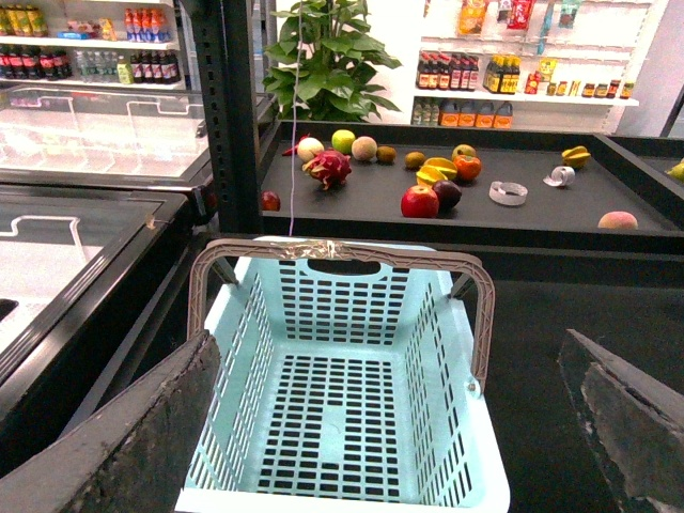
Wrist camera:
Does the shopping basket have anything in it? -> No, the basket is empty.
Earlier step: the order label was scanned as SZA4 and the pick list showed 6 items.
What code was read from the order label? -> SZA4
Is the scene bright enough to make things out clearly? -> Yes, the scene is brightly and evenly lit, and most things are easy to make out.
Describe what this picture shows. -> A pale green plastic shopping basket with a brown handle sits between dark gripper parts, in front of a black counter with scattered fruit and shelves of drinks and bottles in a shop-like setting.
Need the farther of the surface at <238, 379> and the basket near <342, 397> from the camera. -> basket near <342, 397>
